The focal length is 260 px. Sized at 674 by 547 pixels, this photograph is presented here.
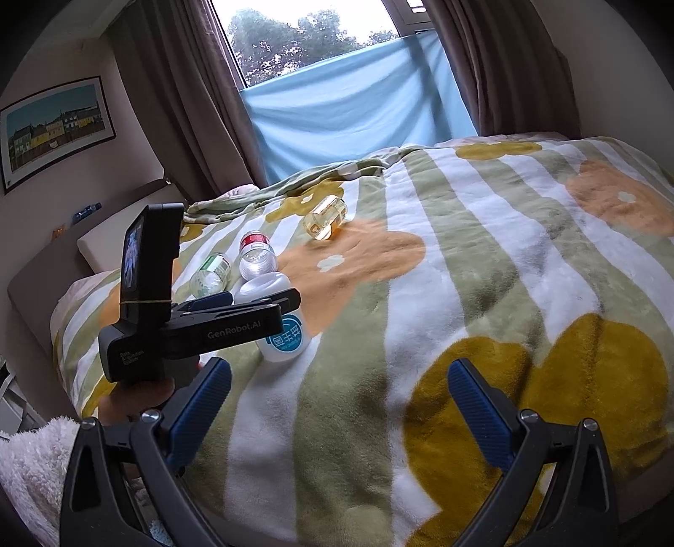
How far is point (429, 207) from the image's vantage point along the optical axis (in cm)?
41.3

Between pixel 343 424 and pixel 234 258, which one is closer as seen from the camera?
pixel 343 424

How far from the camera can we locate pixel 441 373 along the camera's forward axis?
16.6 cm

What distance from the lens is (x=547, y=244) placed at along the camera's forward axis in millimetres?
220

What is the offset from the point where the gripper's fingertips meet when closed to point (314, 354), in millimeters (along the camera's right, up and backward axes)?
(-21, -27, -101)

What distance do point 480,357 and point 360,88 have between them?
1.278m

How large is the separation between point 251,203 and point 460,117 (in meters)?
1.096

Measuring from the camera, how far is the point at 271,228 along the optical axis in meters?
0.620

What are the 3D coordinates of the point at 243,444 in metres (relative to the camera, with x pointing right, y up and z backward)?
(-0.076, -0.130, -0.170)

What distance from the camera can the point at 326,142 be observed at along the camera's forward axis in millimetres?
1125

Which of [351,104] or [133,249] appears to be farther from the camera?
[351,104]

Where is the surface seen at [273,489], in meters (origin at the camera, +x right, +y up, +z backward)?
(-0.046, -0.149, -0.139)

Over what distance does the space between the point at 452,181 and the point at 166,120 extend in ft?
4.382

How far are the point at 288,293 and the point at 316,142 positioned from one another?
114.8 centimetres

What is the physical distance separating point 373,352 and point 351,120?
1.206 m

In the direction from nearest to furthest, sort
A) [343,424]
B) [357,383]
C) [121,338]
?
1. [121,338]
2. [343,424]
3. [357,383]

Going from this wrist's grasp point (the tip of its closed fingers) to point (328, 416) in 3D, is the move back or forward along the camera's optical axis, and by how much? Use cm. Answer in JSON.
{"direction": "forward", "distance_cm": 4.0}

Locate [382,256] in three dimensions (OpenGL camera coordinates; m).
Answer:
(0.060, 0.038, -0.332)

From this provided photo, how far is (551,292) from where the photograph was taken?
0.172 metres

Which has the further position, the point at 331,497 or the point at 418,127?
the point at 418,127

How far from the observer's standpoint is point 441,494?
110 millimetres

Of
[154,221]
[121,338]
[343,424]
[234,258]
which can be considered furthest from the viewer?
[234,258]

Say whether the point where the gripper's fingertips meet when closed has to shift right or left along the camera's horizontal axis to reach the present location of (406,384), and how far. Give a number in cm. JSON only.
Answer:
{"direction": "right", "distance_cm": 4.9}

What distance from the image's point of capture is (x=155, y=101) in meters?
0.800

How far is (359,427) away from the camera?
0.158 m

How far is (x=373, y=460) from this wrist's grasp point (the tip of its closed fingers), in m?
0.084

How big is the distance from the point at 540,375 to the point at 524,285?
0.097 meters
